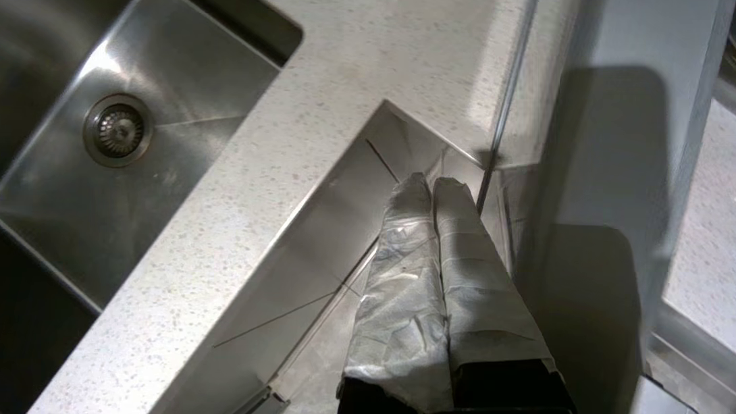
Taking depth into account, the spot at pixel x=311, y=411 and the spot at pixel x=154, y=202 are 33.9 inches apart.
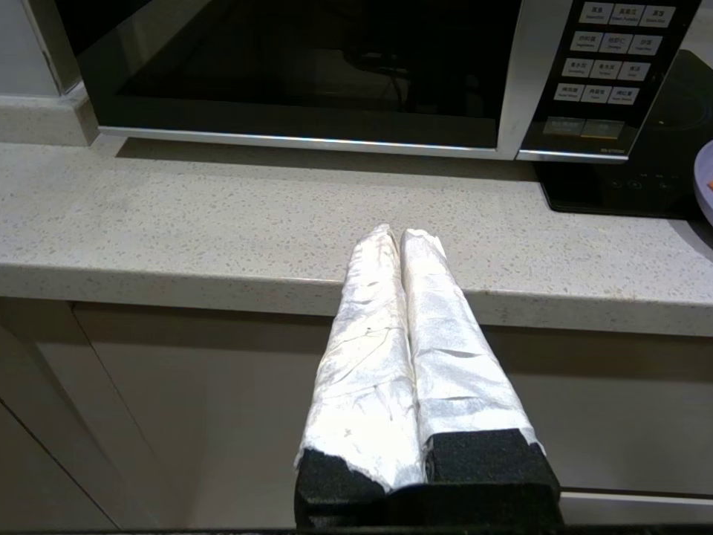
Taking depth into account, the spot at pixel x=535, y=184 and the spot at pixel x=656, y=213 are 4.1 inches apart.
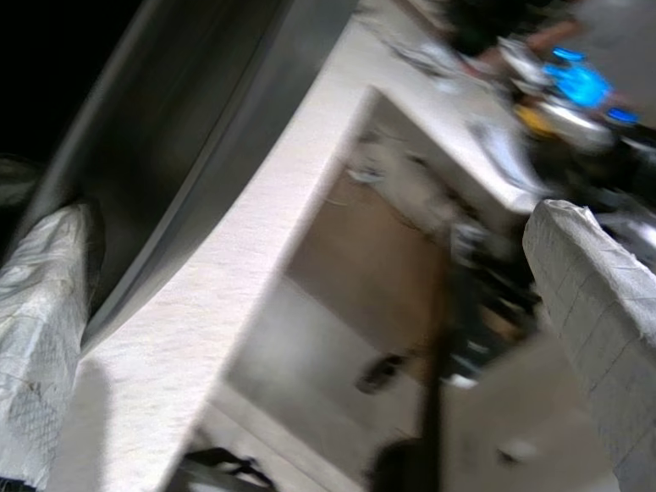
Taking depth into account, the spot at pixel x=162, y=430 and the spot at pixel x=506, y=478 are 10.6 inches apart.
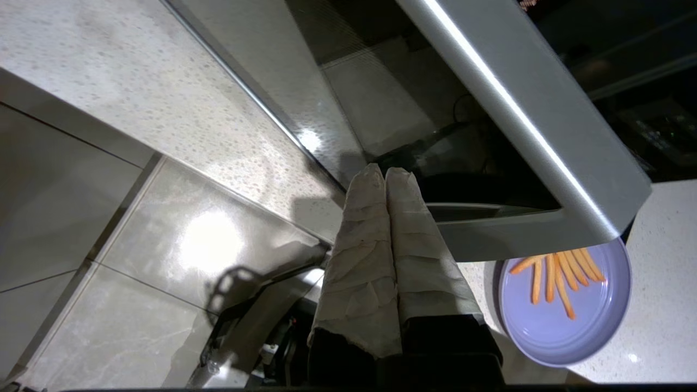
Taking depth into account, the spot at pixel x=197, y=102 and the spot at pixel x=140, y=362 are 44.0 inches apart.
